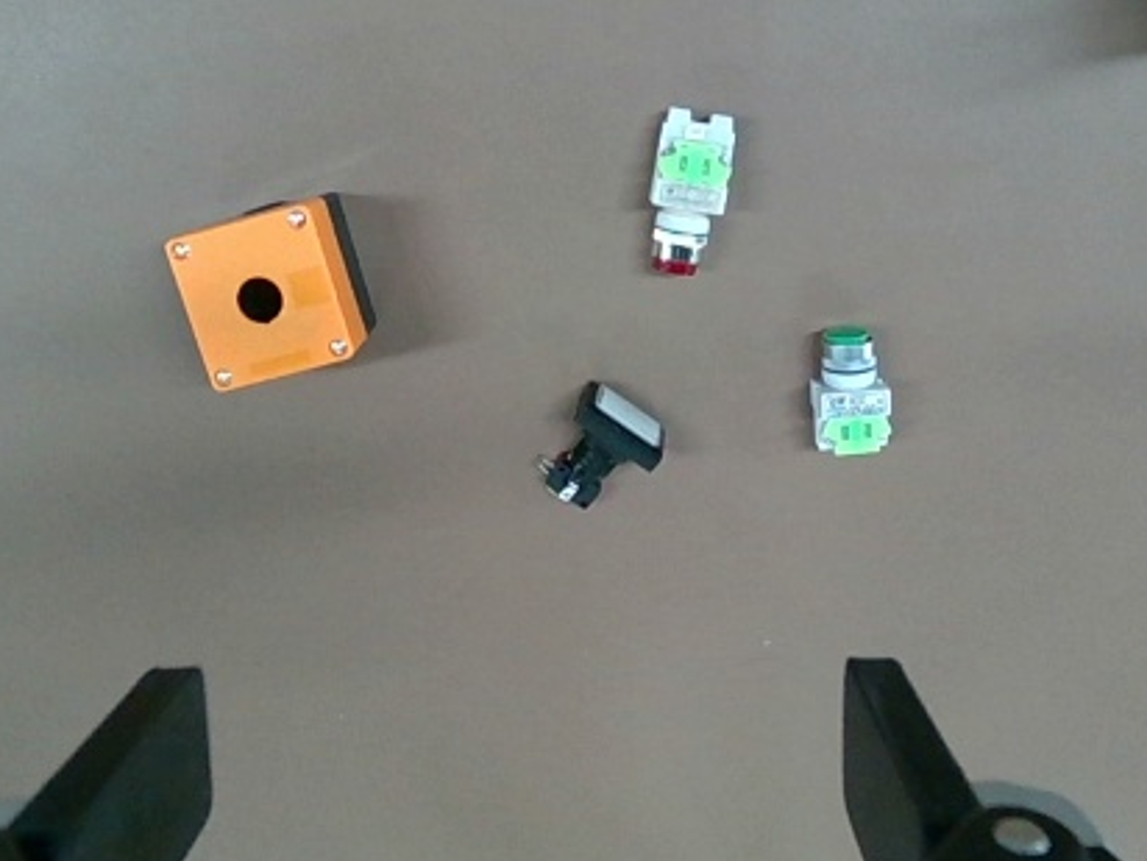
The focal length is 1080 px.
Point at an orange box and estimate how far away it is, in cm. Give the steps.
Position in the image: (268, 280)
Edges: (248, 215), (299, 372)
Span in pixels = √((299 − 248)² + (372 − 215)²) = 165 px
True span ≈ 7.7 cm
Depth = focal length × true span / span in pixels = 1080 × 7.7 / 165 = 50.4 cm
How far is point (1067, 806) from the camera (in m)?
0.64
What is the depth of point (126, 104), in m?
0.55
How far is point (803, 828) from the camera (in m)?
0.64
